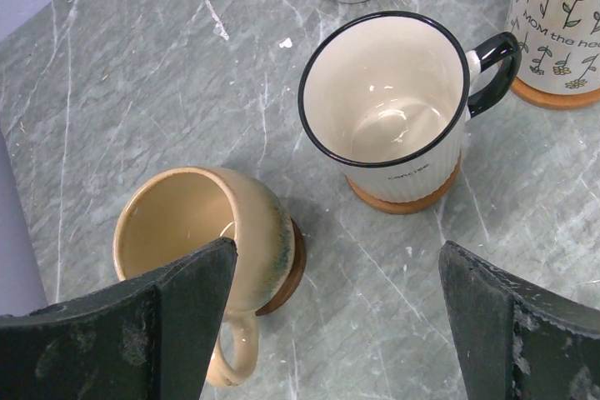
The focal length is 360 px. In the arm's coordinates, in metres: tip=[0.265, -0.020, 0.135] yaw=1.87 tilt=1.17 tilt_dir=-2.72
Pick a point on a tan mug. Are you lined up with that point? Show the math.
Tan mug: pixel (197, 204)
Spot straight below the gripper: (386, 269)
Error right in the picture ≈ -0.123 m
Error up in the picture ≈ 0.041 m
Picture right, in the arm's axes = (cos(yaw), sin(yaw)) = (cos(1.87), sin(1.87)) = (-0.295, 0.956)
Picture up, in the arm's axes = (-sin(yaw), cos(yaw)) = (-0.956, -0.295)
Move = error right × picture right + error up × picture up = -0.123 × (-0.295, 0.956) + 0.041 × (-0.956, -0.295) = (-0.003, -0.130) m
Goal = tip + move = (0.265, -0.020) + (-0.003, -0.130) = (0.262, -0.150) m
Length of the move = √((-0.003)² + (-0.130)²) = 0.130 m
Lined up (within 0.02 m)? 0.130 ≥ 0.02, so no
